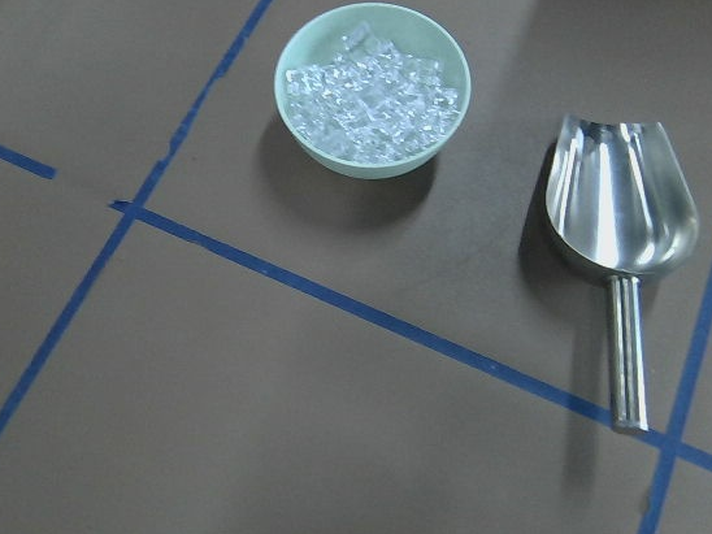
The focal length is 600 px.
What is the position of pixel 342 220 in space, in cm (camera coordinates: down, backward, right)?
(-3.4, -44.2, -1.0)

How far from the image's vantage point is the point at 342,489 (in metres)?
0.380

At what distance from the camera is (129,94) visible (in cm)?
47.9

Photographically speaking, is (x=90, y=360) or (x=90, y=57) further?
(x=90, y=57)

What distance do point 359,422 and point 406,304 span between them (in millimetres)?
87

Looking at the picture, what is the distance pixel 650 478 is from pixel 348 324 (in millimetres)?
213

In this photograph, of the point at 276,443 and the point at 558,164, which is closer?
the point at 276,443

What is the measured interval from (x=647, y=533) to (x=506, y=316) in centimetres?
15.5

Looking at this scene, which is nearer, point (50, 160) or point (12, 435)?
point (12, 435)

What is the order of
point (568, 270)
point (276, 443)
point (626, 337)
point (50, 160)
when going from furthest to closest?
point (50, 160) → point (568, 270) → point (276, 443) → point (626, 337)

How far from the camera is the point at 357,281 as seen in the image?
426 mm

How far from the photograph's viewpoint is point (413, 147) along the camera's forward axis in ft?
1.375

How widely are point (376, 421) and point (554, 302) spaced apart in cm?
14.8

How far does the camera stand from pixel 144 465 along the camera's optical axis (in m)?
0.384

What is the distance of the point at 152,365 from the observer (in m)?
0.406

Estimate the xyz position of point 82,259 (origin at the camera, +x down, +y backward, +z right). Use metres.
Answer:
(-0.006, -0.432, -0.200)

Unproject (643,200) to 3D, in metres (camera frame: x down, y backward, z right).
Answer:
(-0.045, -0.412, 0.194)

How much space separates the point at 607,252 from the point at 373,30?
23.1cm

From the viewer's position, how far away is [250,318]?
1.368 ft

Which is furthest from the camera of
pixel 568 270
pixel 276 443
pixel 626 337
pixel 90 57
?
pixel 90 57

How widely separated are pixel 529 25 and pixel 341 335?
30.3cm

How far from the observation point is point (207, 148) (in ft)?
1.517

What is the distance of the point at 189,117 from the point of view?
47.2 centimetres
